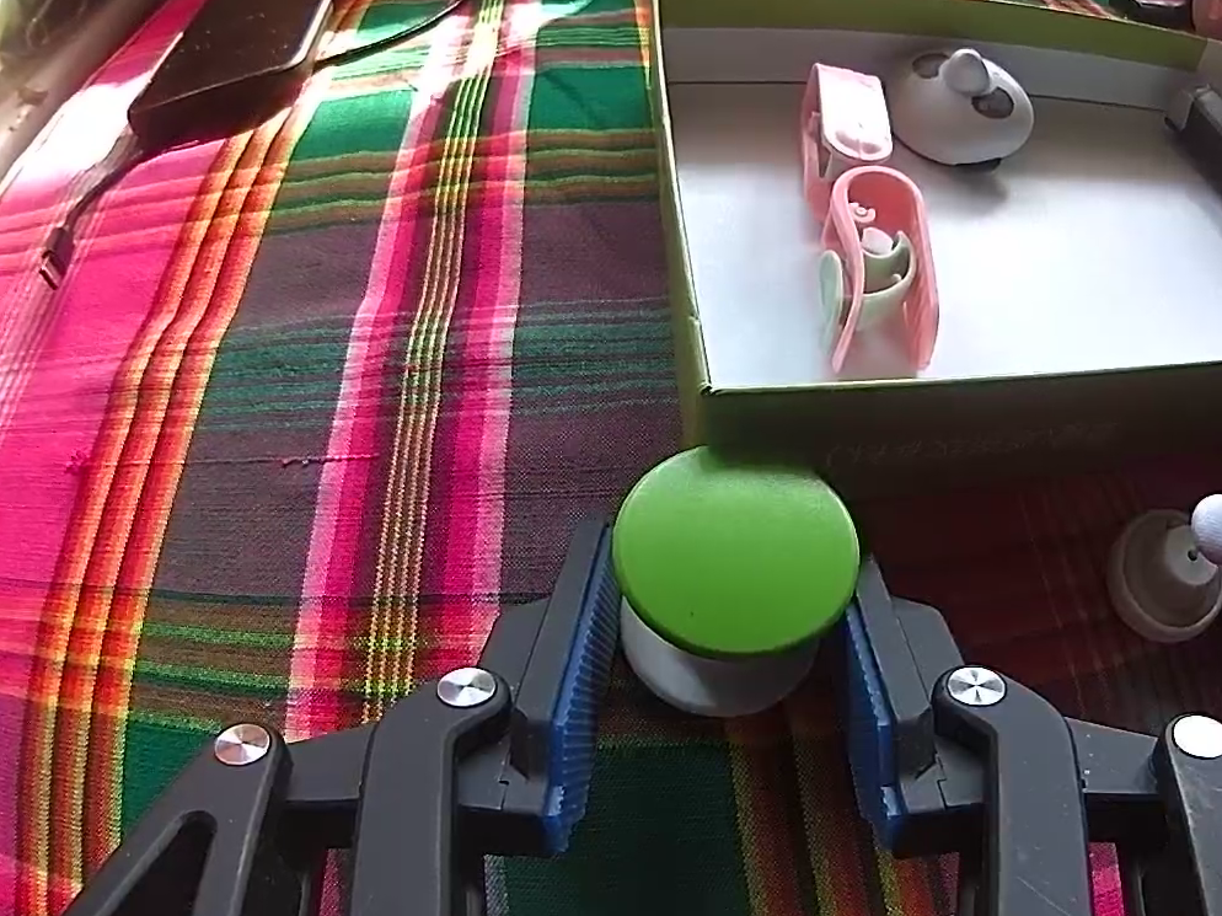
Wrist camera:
### Going by the photo, to move the pink clip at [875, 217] to where the box at [1115, 316] is, would you go right or left?
right

### Measured against the green cap at [732, 555], does the box at [1115, 316] sit left or right in the frame?
right

### To end up at the pink clip, does the green cap at [732, 555] have to move farther from the camera or closer to it?
farther

